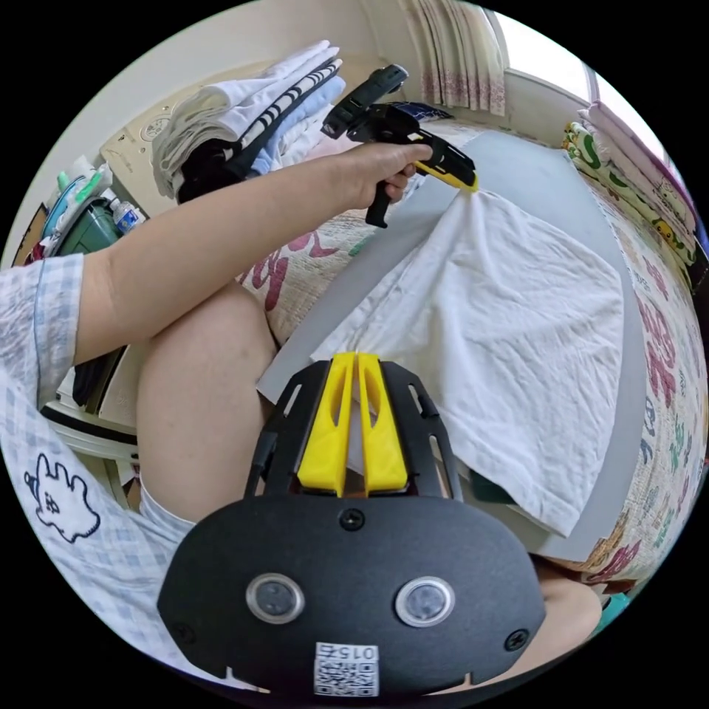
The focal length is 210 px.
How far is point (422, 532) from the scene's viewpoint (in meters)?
0.040

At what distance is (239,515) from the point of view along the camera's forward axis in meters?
0.043

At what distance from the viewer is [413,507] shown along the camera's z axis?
0.151 feet

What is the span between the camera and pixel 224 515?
42 mm

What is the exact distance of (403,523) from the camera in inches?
1.68

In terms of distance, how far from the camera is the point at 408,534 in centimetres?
4.0

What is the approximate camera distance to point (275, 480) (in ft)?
0.191

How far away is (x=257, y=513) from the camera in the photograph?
4.4 centimetres
